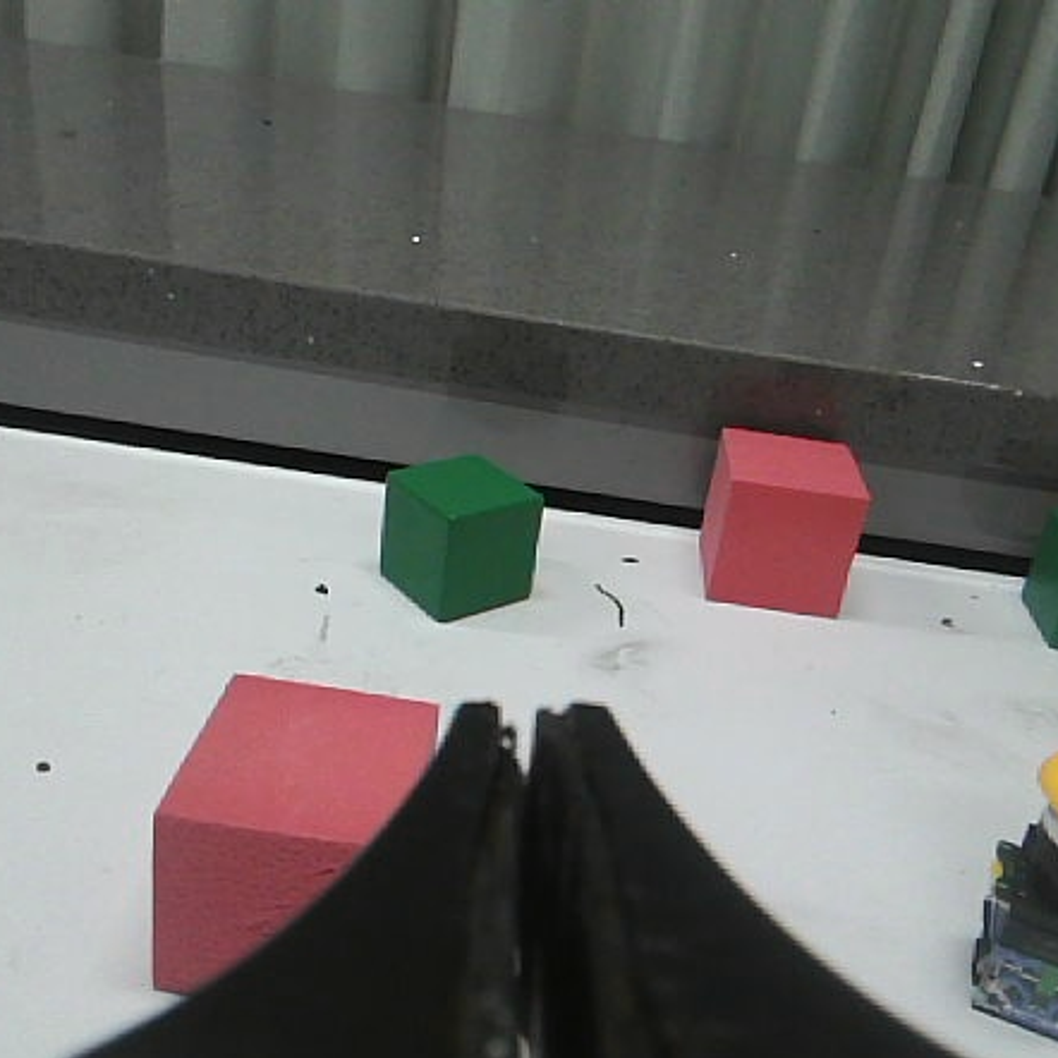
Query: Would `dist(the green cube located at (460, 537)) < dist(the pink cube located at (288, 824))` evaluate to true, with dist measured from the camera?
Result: No
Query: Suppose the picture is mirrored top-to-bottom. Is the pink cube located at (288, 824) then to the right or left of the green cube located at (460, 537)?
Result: Left
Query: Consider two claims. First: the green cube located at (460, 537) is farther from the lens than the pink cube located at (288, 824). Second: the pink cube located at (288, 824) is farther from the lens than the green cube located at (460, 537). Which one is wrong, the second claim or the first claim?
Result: The second claim
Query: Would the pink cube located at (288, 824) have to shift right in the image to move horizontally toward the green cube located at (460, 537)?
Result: Yes
